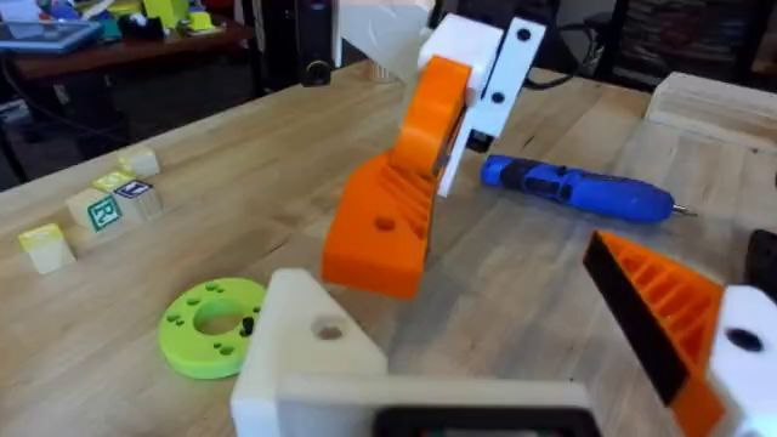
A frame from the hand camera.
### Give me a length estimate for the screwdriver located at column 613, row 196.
Around 256mm, longest side.

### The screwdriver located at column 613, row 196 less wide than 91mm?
yes

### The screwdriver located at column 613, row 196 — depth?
It's about 483mm away.

